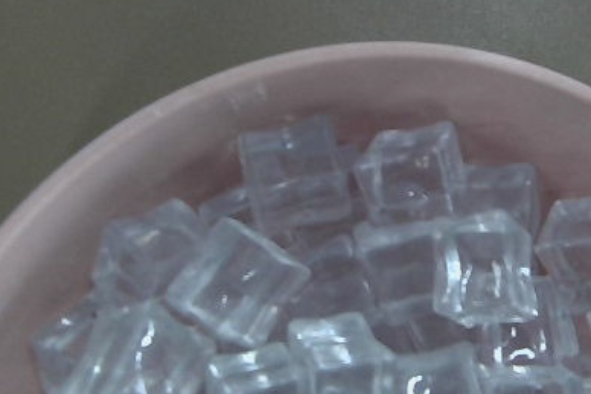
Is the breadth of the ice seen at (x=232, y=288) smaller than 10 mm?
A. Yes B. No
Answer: B
